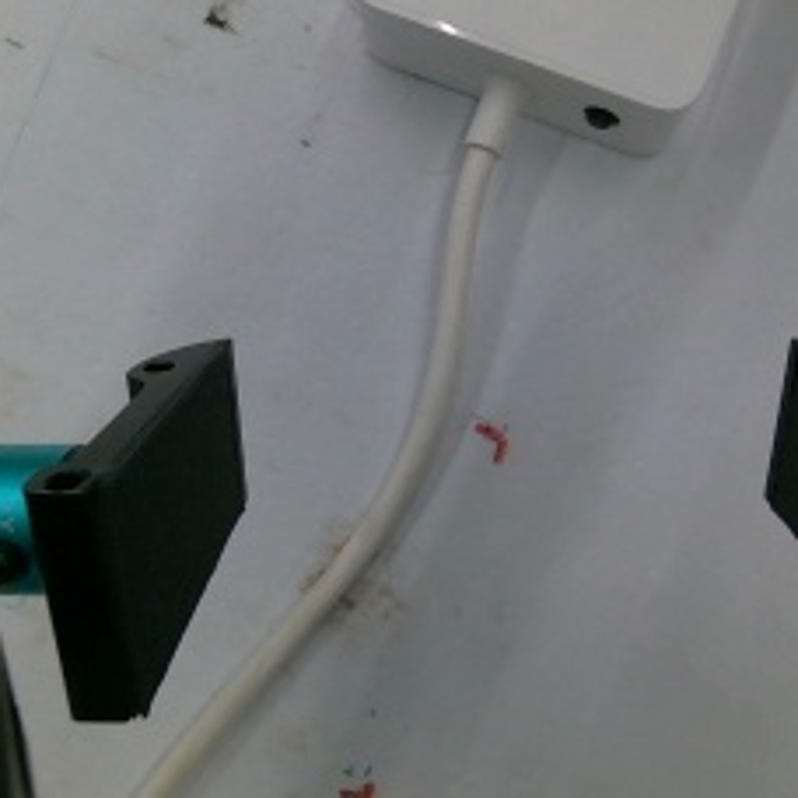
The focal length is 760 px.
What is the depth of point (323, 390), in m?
0.198
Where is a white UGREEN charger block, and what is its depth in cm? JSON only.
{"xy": [603, 29], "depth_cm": 17.1}
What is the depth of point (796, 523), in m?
0.104
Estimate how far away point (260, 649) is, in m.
0.192
